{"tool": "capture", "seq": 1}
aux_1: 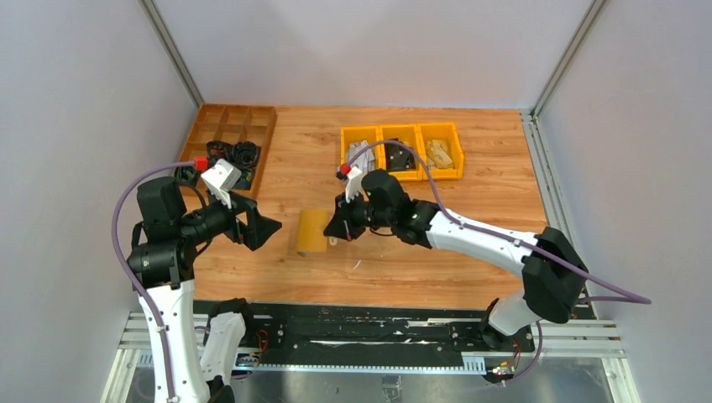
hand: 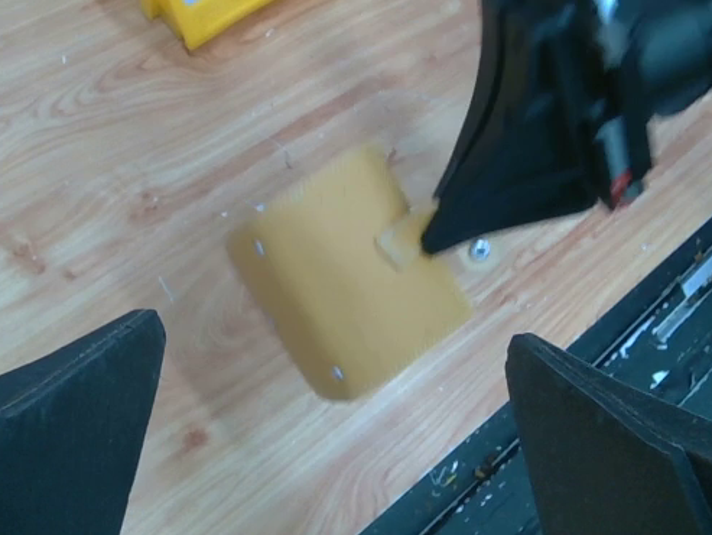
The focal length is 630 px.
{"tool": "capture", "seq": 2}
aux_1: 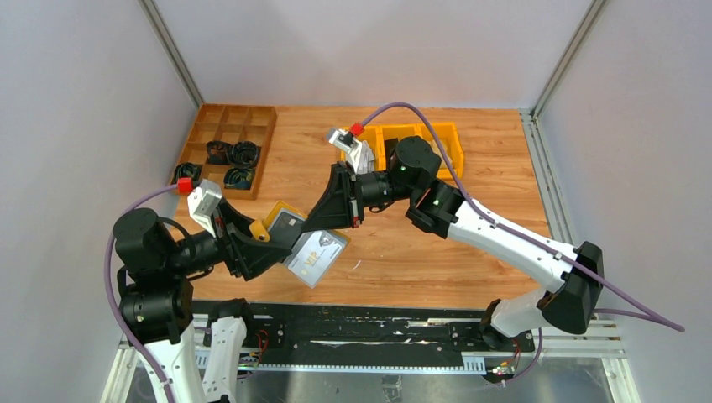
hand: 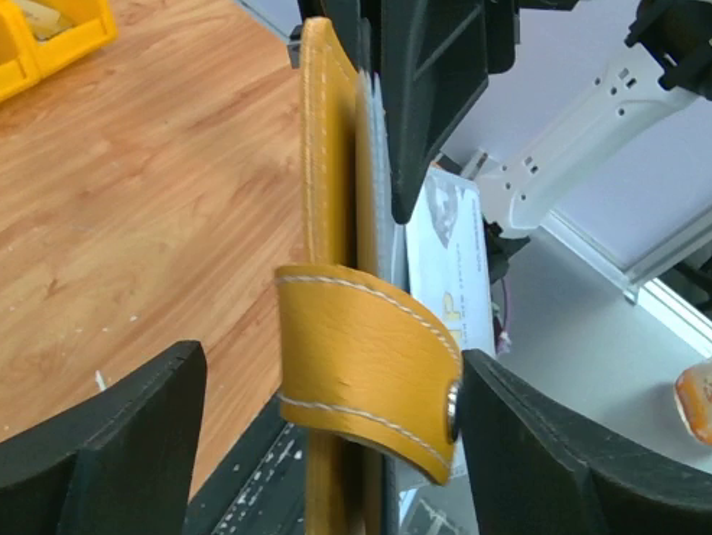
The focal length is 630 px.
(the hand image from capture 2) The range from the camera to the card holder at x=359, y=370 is 11.0cm.
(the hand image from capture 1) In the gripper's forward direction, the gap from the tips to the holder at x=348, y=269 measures 10.5cm.
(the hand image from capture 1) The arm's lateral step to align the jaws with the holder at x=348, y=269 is 0.9cm to the right.
